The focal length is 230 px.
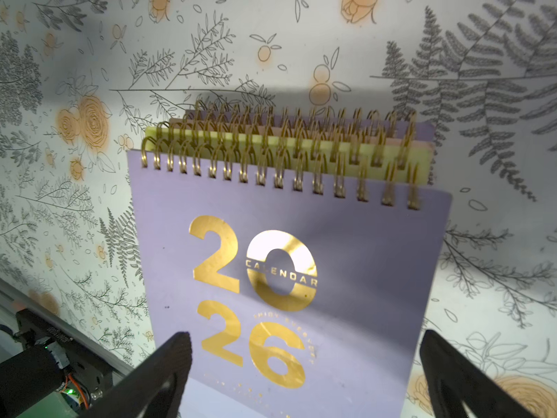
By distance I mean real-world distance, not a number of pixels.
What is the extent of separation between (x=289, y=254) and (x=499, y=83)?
0.12 m

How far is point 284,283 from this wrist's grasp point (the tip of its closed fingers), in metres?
0.03

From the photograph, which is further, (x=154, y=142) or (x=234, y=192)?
(x=154, y=142)

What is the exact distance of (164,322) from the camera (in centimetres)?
15.2

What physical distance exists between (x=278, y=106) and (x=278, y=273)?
95mm

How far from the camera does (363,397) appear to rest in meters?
0.10

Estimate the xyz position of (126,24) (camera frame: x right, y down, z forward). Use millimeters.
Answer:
(-113, -129, 189)

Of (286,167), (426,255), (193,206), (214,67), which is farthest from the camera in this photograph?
(214,67)

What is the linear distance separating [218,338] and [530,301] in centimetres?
16.4

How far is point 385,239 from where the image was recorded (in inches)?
3.31

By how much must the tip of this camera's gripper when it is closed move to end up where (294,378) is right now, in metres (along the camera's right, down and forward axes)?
(-0.002, 0.029, 0.024)

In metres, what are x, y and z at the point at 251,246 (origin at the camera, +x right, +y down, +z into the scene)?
(-0.012, 0.016, 0.111)

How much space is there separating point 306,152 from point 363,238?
0.132 feet

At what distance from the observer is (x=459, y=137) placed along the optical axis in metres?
0.11

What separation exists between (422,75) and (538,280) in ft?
0.36

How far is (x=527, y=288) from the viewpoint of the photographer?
4.09 inches

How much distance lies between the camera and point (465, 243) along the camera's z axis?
11.3 centimetres

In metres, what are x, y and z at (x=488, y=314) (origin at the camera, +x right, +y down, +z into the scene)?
(0.112, 0.052, 0.113)

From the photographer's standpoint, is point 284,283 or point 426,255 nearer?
point 426,255

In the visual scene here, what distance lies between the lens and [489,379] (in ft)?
0.21

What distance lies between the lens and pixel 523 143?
9.6 centimetres

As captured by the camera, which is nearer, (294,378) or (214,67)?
(294,378)

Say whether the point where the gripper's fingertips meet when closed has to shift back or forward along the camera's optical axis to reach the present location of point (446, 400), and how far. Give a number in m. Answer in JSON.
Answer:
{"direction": "back", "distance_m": 0.018}

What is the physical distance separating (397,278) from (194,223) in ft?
0.32

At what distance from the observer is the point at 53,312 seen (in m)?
0.35

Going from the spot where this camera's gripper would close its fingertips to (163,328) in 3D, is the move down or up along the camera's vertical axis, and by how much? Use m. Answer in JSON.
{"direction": "down", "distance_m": 0.019}

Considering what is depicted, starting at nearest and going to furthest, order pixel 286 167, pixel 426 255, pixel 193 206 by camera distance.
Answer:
pixel 426 255 < pixel 286 167 < pixel 193 206
